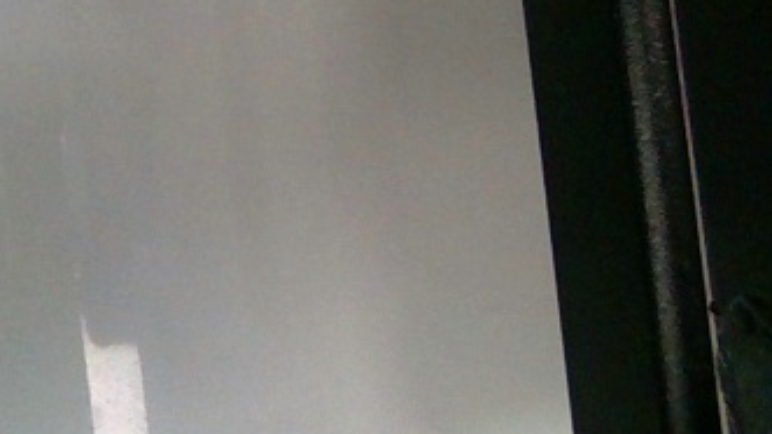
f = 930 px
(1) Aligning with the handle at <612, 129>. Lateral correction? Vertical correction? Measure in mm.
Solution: 24 millimeters right / 26 millimeters up
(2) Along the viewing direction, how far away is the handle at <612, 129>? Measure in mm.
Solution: 85 millimeters
